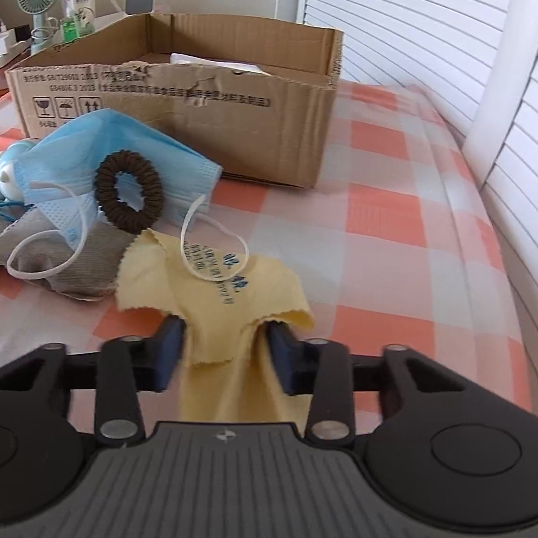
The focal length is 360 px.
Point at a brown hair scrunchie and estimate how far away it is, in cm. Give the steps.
Pixel: (123, 160)
Endpoints: (101, 209), (157, 172)
Size in pixels = sqrt((157 - 101)**2 + (209 - 172)**2) = 67 px
Physical size ~ 4.0 cm
Depth = focal length * physical size / size in pixels = 360 * 4.0 / 67 = 21.5 cm
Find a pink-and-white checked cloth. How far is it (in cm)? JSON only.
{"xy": [391, 248], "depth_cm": 20.7}
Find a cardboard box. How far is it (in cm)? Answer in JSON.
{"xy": [262, 126], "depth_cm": 21.3}
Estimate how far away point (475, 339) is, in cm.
15.8
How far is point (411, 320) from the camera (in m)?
0.169
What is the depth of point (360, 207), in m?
0.234
